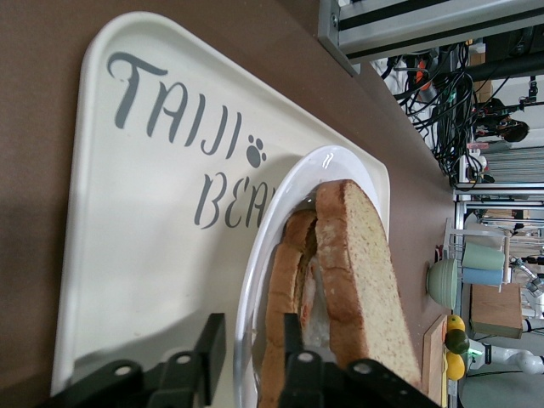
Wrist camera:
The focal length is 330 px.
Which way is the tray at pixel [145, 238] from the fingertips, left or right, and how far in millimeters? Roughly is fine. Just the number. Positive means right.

-45

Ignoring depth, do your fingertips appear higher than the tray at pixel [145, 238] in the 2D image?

no

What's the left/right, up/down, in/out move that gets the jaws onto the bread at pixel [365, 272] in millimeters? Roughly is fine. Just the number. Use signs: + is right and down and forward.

(+65, -21, +33)

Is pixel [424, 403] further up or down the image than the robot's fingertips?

down

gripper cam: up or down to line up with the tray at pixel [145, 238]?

up

